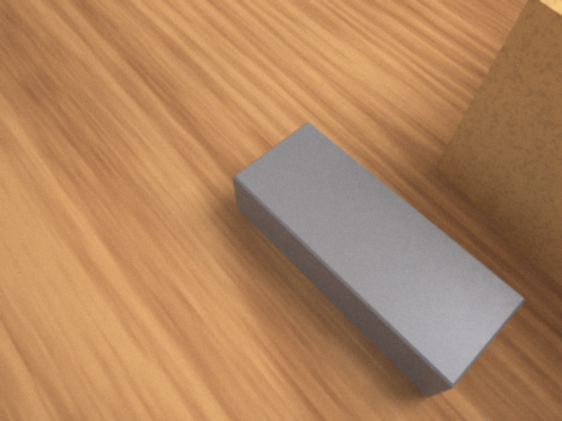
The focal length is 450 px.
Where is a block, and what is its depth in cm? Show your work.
Location: (376, 258)
Edge pixels: (252, 163), (481, 352)
Size in the image = √((481 − 252)² + (352 − 163)²) = 297 px
Physical size ≈ 14.1 cm
Depth = focal length × physical size / size in the image = 450 × 14.1 / 297 = 21.4 cm
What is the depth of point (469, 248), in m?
0.256
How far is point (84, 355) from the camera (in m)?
0.224
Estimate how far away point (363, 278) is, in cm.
20.8
